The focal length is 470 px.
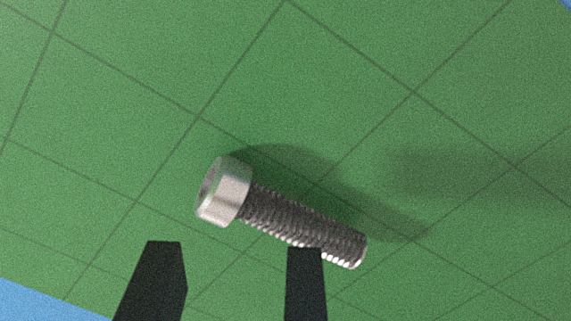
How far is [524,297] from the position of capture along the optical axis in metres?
0.224

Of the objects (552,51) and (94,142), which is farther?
(94,142)

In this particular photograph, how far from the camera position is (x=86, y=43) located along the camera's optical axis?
5.88 inches

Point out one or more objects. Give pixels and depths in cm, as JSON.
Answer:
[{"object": "bolt", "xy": [273, 213], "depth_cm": 16.9}]

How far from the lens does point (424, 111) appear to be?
16.0 cm

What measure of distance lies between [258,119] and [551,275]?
0.504ft

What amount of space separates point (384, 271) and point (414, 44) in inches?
4.41

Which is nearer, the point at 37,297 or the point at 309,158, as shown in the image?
the point at 309,158

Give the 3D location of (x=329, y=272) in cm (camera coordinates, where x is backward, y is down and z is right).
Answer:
(-21.8, 5.2, 2.0)

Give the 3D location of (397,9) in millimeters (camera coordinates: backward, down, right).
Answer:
(-139, -45, 33)

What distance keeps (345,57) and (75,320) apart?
206mm

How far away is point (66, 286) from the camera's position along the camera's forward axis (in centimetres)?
23.3

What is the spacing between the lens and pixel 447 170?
17.7cm

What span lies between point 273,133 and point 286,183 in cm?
2.4

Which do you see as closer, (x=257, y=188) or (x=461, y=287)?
(x=257, y=188)

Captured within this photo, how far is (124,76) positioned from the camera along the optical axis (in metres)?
0.156

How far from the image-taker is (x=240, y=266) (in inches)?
8.55

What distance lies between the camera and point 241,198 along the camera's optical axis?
0.160 m
